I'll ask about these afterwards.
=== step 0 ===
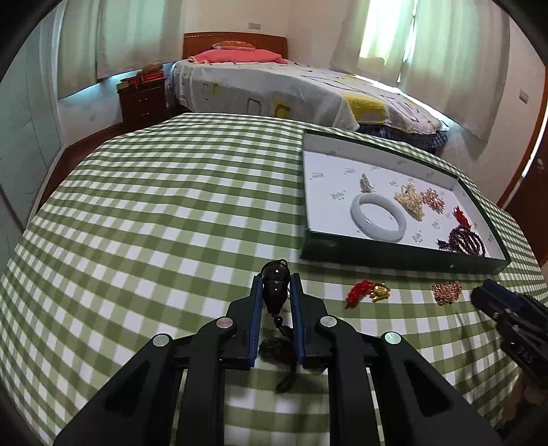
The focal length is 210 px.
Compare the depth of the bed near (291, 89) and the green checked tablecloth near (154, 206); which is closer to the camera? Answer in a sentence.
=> The green checked tablecloth sits closer.
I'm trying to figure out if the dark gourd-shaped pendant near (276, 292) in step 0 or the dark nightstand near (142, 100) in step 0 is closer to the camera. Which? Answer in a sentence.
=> The dark gourd-shaped pendant is in front.
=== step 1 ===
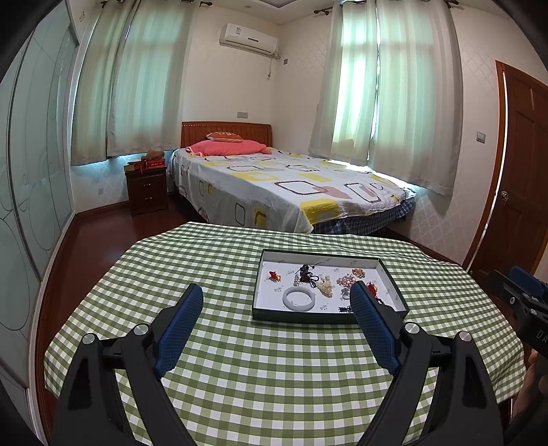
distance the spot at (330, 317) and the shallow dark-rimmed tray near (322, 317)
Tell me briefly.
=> Around 1.6cm, point to point.
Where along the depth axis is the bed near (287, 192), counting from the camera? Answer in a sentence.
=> The bed near (287, 192) sits about 90.4cm away.
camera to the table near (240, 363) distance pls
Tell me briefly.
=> Maybe 28.3cm.
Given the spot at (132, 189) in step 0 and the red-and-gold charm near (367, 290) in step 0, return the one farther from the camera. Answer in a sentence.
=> The more distant is the spot at (132, 189) in step 0.
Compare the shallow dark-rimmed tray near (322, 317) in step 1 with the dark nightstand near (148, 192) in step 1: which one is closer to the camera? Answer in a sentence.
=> It's the shallow dark-rimmed tray.
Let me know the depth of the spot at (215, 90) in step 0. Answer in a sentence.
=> It's about 92.7cm away.
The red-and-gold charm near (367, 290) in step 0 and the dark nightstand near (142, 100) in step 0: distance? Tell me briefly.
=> ~209.6cm
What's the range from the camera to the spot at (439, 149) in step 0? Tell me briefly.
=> 126.5cm from the camera.
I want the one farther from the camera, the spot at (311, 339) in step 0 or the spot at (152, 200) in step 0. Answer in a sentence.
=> I'd go with the spot at (152, 200) in step 0.
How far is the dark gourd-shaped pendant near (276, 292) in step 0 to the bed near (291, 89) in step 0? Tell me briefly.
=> About 66.6cm apart.
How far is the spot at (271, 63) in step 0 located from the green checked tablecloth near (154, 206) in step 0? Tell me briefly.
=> approx 191.3cm
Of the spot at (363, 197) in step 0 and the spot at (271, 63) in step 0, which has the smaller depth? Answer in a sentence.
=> That's the spot at (363, 197) in step 0.
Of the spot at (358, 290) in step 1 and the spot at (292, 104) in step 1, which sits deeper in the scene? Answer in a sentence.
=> It would be the spot at (292, 104) in step 1.
